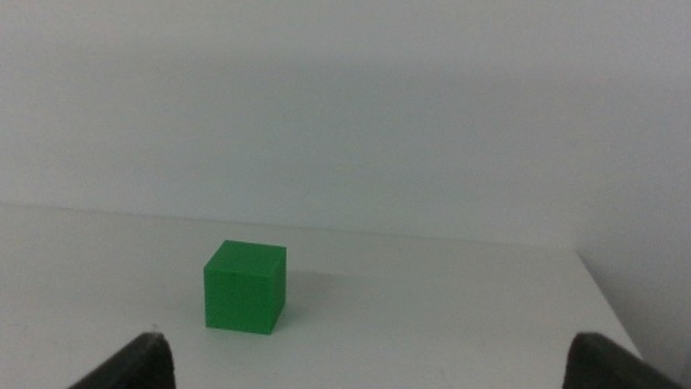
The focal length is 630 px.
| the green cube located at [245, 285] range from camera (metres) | 0.464 |
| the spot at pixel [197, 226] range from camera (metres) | 0.638 |
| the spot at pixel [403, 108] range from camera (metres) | 0.613 |
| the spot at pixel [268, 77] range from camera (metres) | 0.601 |
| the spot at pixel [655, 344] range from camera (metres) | 0.697 |
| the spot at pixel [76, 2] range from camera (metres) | 0.576 |
